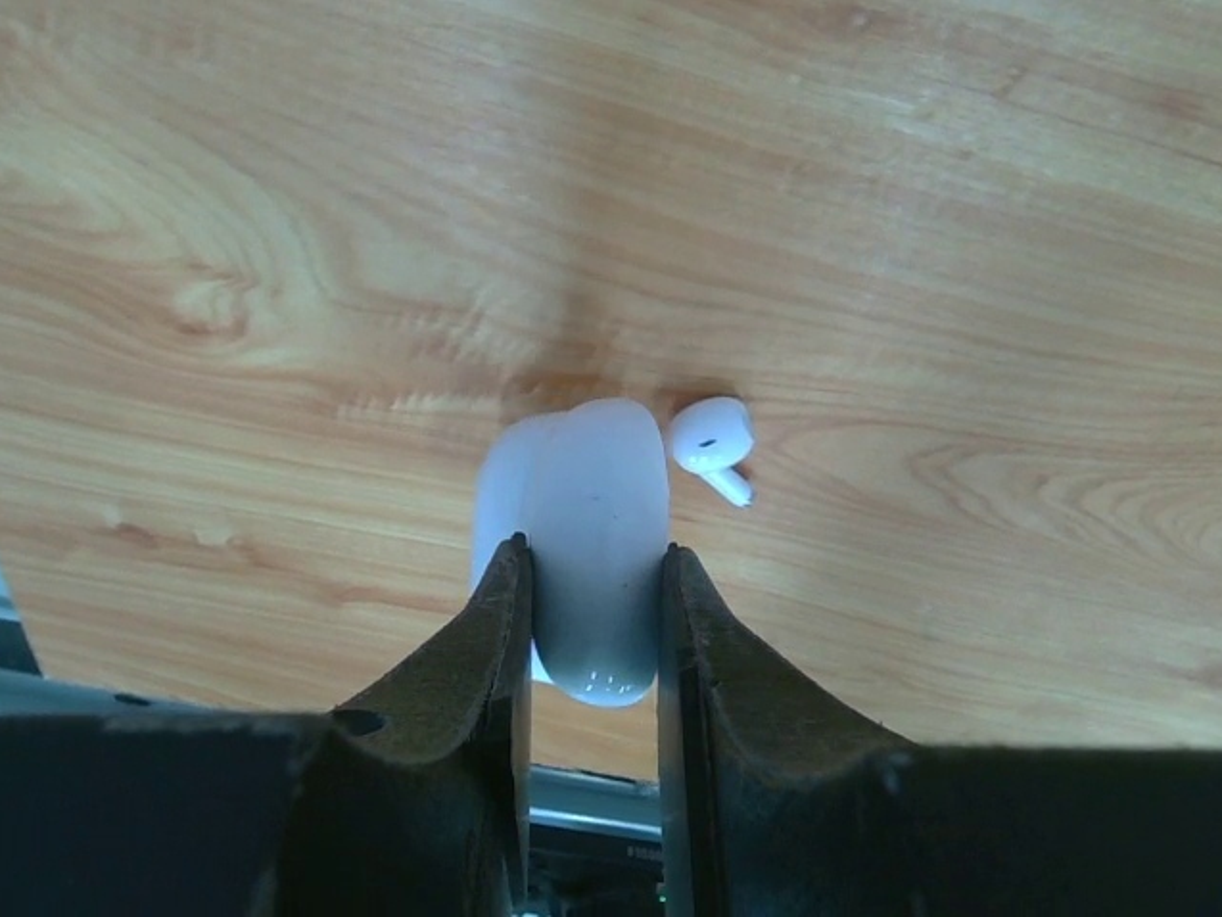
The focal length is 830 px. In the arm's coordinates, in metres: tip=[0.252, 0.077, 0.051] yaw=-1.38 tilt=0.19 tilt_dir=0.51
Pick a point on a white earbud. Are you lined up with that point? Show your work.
White earbud: pixel (712, 436)
Where the gripper would land: (603, 561)
Error right in the image ≈ 0.021 m
Error up in the image ≈ 0.003 m
Image right, in the arm's axes = (cos(yaw), sin(yaw)) = (cos(-1.38), sin(-1.38)) = (0.190, -0.982)
Image up, in the arm's axes = (-sin(yaw), cos(yaw)) = (0.982, 0.190)
Move = error right * image right + error up * image up = 0.021 * (0.190, -0.982) + 0.003 * (0.982, 0.190) = (0.007, -0.020) m
Target = tip + move = (0.252, 0.077) + (0.007, -0.020) = (0.259, 0.057) m
Distance to move = sqrt(0.007^2 + (-0.020)^2) = 0.021 m
Lined up (within 0.02 m)? 0.021 >= 0.02, so no
